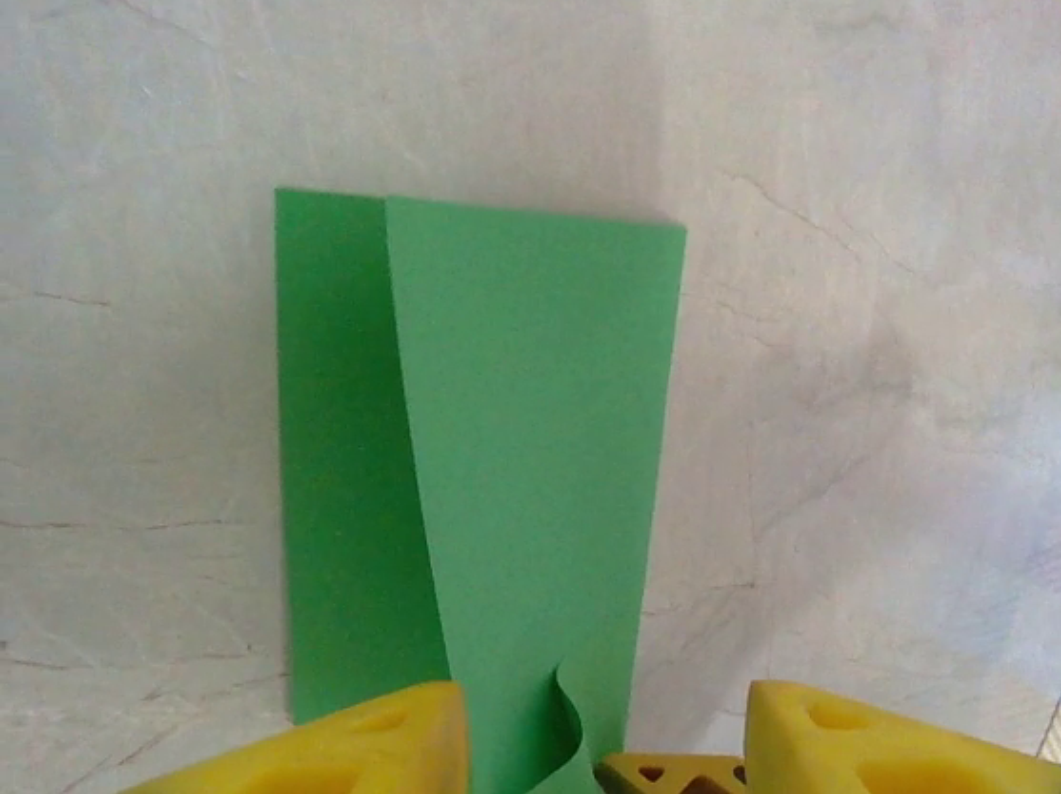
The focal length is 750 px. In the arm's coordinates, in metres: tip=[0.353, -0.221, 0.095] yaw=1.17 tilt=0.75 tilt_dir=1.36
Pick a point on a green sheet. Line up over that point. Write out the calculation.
Green sheet: pixel (467, 516)
Going straight down, the gripper lands at: (344, 533)
Gap right in the picture ≈ 0.025 m
Gap up in the picture ≈ -0.003 m
Picture right, in the arm's axes = (cos(yaw), sin(yaw)) = (cos(1.17), sin(1.17)) = (0.390, 0.921)
Picture up, in the arm's axes = (-sin(yaw), cos(yaw)) = (-0.921, 0.390)
Move = gap right · picture right + gap up · picture up = 0.025 · (0.390, 0.921) + (-0.003) · (-0.921, 0.390) = (0.013, 0.022) m
Goal = tip + move = (0.353, -0.221) + (0.013, 0.022) = (0.366, -0.199) m
Distance to move = √(0.013² + 0.022²) = 0.026 m
Lined up before the move (within 0.02 m)? 0.026 ≥ 0.02, so no
